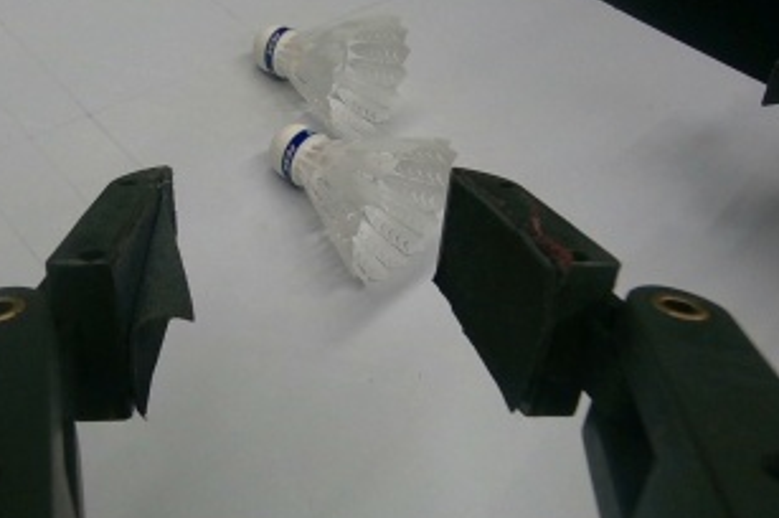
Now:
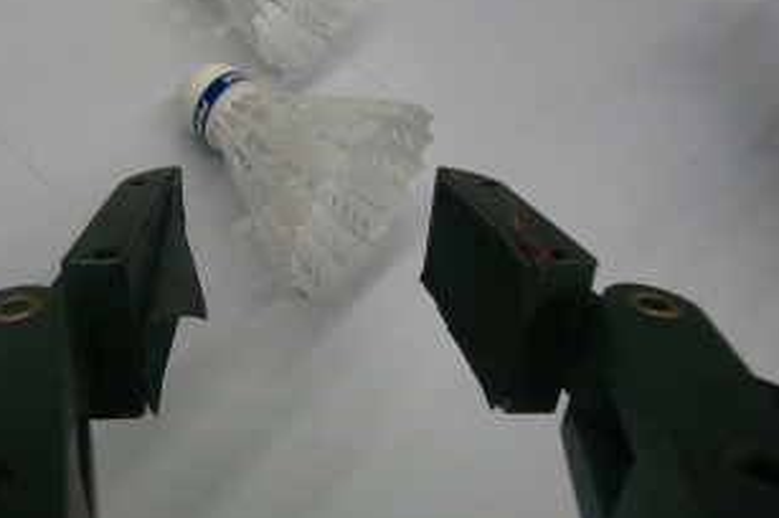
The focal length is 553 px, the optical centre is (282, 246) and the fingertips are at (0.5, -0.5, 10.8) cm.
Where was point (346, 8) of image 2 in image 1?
[390, 104]
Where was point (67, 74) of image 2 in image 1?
[187, 133]
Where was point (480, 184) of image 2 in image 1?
[496, 184]
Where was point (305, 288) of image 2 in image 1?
[364, 281]
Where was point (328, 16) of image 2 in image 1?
[377, 109]
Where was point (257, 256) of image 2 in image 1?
[324, 258]
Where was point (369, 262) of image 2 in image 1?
[408, 269]
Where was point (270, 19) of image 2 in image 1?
[333, 109]
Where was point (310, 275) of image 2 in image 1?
[365, 274]
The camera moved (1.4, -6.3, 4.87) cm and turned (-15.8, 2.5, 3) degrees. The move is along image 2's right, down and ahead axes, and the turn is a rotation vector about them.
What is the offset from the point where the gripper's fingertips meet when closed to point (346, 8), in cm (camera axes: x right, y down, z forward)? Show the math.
In image 1: (390, 104)
Lens distortion: small
Corrected for the turn = (390, 104) rotated by (15.8, -2.5, -3) degrees = (364, -80)
Parallax in y = -80 - 8 = -88 px
Pixels from centre = -80 - 246 = -326 px
Depth = (focal length * move down - pixels from centre * move ahead) / parallax = (553 * (-6.3) - (-326) * 4.87) / (-88) = (-3483.9 - (-1587.62)) / (-88) = -1896.28 / (-88) = 21.5 cm
Right of the camera = (x - centre x) * depth / focal length = (346 - 282) * 21.5 / 553 = 2.5 cm
Down from the camera = (y - centre y) * depth / focal length = (8 - 246) * 21.5 / 553 = -9.3 cm
Offset = (right, down, depth) - fingertips = (2.5, -9.3, 21.5) - (0.5, -0.5, 10.8) = (2.0, -8.8, 10.7) cm
If I closed now, would that point be between the fingertips? no
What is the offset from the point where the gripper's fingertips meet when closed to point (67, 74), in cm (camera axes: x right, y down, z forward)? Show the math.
In image 1: (187, 133)
Lens distortion: small
Corrected for the turn = (187, 133) rotated by (15.8, -2.5, -3) degrees = (140, -35)
Parallax in y = -35 - 74 = -109 px
Pixels from centre = -35 - 246 = -281 px
Depth = (focal length * move down - pixels from centre * move ahead) / parallax = (553 * (-6.3) - (-281) * 4.87) / (-109) = (-3483.9 - (-1368.47)) / (-109) = -2115.43 / (-109) = 19.4 cm
Right of the camera = (x - centre x) * depth / focal length = (67 - 282) * 19.4 / 553 = -7.5 cm
Down from the camera = (y - centre y) * depth / focal length = (74 - 246) * 19.4 / 553 = -6.0 cm
Offset = (right, down, depth) - fingertips = (-7.5, -6.0, 19.4) - (0.5, -0.5, 10.8) = (-8.0, -5.5, 8.6) cm
If I closed now, would that point be between the fingertips? no
